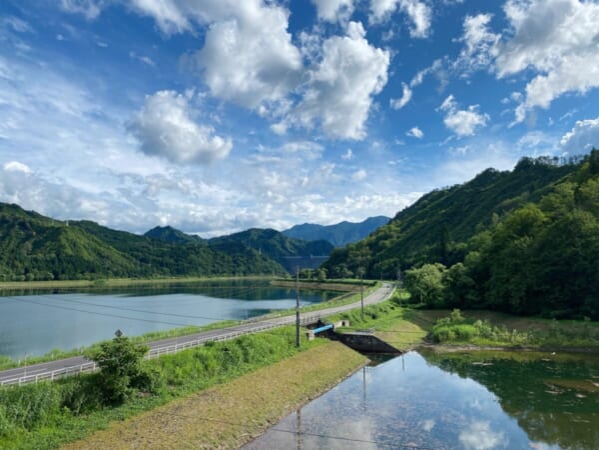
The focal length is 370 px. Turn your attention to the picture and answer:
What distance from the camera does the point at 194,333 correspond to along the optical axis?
39.5 metres

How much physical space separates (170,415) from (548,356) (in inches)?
1629

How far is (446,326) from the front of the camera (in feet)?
176

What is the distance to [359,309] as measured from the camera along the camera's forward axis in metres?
58.3

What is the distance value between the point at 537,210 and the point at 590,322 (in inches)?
854

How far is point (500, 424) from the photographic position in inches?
926

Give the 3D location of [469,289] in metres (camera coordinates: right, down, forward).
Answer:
(30.39, 11.50, 66.94)

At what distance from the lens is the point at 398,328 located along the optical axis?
2162 inches

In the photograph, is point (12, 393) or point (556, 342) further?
point (556, 342)

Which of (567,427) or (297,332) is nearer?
(567,427)

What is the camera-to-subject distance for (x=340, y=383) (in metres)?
32.6

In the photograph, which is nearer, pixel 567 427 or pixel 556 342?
pixel 567 427

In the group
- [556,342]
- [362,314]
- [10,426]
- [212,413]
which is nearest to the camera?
[10,426]

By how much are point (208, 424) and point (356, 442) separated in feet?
26.7

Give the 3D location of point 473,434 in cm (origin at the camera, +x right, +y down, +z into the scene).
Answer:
(1021, 1226, 2197)

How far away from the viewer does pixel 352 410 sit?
25.4 m

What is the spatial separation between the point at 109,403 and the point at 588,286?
59.9 meters

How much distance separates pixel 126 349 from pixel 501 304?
59.0 meters

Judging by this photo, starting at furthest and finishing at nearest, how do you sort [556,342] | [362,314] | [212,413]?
[362,314], [556,342], [212,413]

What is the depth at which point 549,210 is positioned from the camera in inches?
2680

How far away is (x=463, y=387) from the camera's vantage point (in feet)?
103

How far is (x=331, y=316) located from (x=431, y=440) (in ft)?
102

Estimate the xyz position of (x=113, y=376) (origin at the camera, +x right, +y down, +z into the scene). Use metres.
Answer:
(-10.36, 8.42, 20.86)
